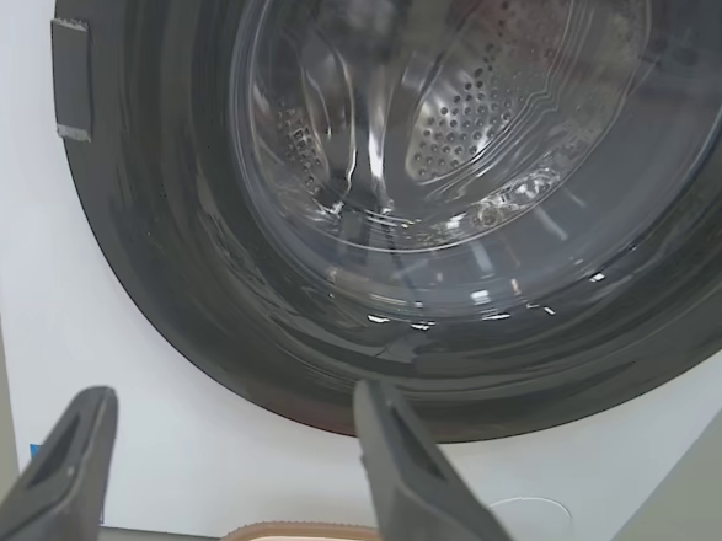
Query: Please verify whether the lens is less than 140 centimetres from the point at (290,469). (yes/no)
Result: Yes
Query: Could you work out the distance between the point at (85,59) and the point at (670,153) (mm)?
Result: 398
